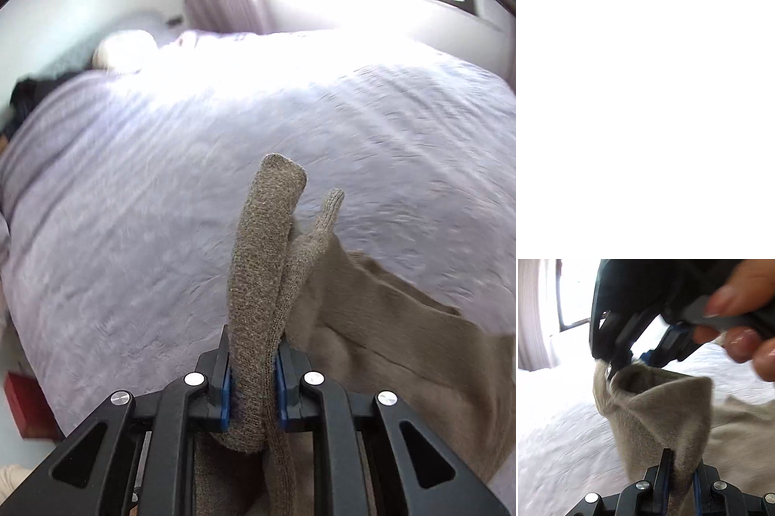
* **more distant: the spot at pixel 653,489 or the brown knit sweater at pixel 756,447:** the brown knit sweater at pixel 756,447
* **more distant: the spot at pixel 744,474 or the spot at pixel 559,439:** the spot at pixel 559,439
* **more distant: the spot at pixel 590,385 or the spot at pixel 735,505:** the spot at pixel 590,385
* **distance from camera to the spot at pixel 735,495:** 54 mm
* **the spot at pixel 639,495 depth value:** 65 mm
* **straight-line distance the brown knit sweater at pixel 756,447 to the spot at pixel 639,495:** 231 mm
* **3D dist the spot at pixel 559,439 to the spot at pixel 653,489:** 382 mm
